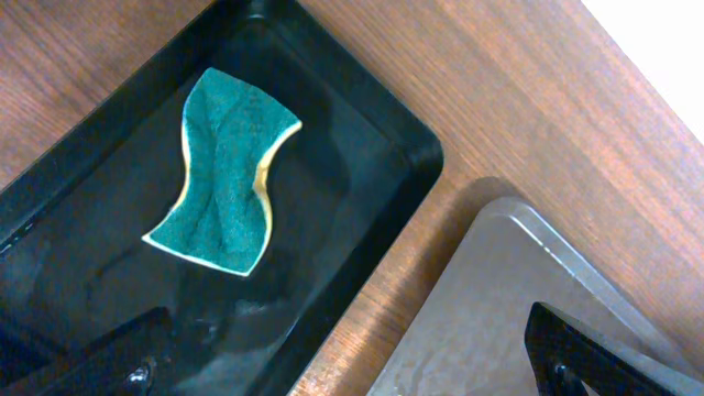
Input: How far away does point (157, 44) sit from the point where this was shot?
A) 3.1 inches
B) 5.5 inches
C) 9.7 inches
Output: C) 9.7 inches
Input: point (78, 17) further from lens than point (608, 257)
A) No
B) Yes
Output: A) No
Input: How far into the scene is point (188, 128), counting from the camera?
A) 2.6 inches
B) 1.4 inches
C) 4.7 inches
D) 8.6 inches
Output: D) 8.6 inches
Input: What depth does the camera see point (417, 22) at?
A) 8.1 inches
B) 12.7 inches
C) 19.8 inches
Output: B) 12.7 inches
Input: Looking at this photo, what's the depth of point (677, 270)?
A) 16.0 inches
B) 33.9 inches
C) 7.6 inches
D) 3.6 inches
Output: A) 16.0 inches
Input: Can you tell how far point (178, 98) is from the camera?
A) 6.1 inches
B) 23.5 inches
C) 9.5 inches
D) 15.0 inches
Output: C) 9.5 inches
